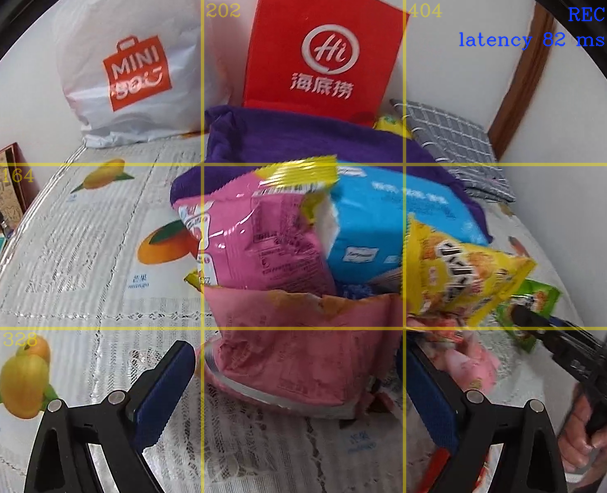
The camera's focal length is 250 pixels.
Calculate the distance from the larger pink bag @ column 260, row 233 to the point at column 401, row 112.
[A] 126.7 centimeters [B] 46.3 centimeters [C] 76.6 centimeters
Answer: B
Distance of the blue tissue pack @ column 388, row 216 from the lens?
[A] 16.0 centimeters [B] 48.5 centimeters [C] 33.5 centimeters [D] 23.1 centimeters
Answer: A
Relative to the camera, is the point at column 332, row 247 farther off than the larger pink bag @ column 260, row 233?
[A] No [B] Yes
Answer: B
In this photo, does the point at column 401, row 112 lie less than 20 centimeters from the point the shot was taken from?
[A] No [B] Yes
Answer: A
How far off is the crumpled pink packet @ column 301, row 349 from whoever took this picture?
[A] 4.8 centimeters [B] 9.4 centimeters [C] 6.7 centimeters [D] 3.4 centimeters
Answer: B
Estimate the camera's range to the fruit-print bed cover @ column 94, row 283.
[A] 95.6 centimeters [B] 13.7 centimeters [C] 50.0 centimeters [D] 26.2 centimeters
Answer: B
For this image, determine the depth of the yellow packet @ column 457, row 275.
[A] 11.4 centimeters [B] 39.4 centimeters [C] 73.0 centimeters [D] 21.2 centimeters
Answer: A
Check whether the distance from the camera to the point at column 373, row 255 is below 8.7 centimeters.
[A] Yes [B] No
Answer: B
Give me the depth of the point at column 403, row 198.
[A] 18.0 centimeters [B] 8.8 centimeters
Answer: A
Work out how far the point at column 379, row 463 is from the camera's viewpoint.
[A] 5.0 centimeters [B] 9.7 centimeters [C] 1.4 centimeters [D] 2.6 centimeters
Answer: B
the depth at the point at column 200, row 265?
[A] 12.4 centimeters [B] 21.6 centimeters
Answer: A
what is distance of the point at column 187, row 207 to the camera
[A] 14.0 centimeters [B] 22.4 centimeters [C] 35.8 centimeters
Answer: A
